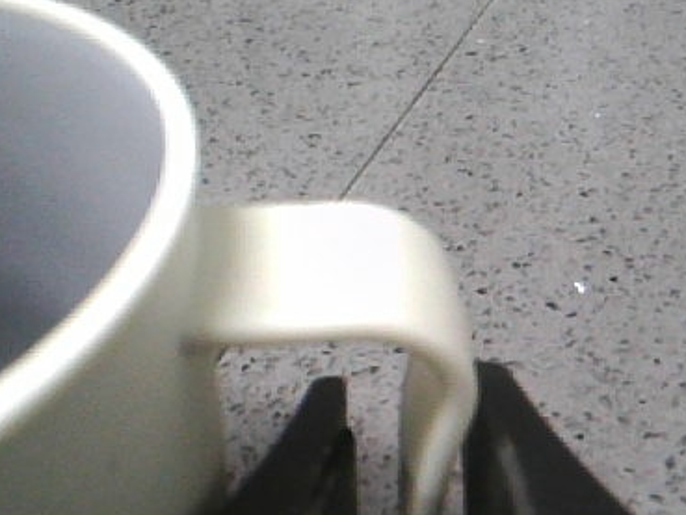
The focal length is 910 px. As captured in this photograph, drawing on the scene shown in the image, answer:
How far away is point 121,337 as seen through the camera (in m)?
0.063

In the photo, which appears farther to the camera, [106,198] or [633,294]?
[633,294]

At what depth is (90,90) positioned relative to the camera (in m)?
0.093

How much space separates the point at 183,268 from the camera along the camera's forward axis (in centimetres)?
7.1

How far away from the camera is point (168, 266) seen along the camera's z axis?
67 millimetres

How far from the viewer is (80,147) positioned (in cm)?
10.0

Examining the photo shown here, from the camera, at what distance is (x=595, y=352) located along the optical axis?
0.618 feet

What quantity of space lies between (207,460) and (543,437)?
0.033 m

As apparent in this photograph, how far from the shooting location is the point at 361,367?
186 millimetres

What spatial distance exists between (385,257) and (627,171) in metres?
0.169

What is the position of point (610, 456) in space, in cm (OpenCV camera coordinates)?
(4.9, 3.6, 16.9)

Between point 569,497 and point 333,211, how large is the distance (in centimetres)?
3.3

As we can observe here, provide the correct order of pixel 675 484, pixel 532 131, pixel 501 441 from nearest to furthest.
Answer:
pixel 501 441, pixel 675 484, pixel 532 131

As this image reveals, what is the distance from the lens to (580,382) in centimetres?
18.2

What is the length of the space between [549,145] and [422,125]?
0.035m

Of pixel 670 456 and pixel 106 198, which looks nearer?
pixel 106 198

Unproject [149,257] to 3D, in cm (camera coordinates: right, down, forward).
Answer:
(-1.4, 0.0, 6.6)

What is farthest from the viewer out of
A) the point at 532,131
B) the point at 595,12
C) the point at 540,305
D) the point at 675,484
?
the point at 595,12

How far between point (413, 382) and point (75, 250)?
0.146 feet

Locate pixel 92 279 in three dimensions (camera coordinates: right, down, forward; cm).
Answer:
(-3.1, 0.3, 11.7)

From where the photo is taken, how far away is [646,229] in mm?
217

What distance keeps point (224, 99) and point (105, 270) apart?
157mm

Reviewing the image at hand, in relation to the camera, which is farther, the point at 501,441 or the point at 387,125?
the point at 387,125
